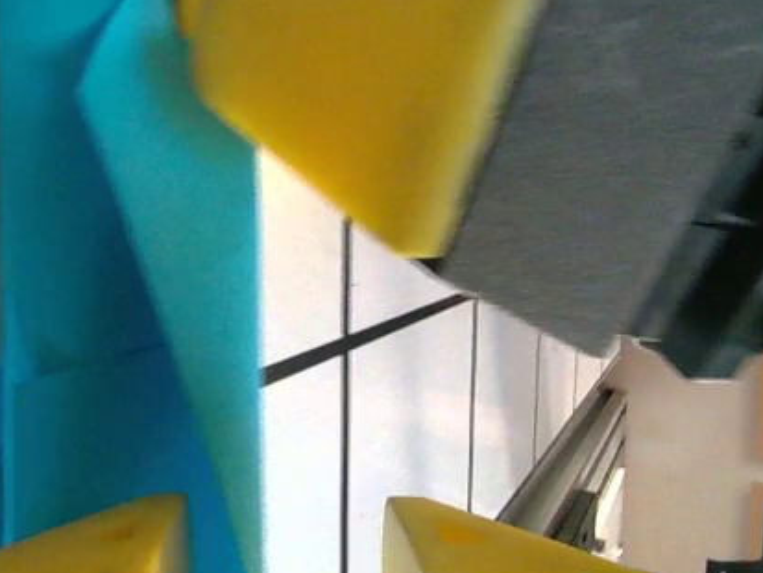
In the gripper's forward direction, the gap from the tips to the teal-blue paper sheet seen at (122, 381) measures 19 millimetres.
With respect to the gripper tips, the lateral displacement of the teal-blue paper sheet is 23 millimetres left.
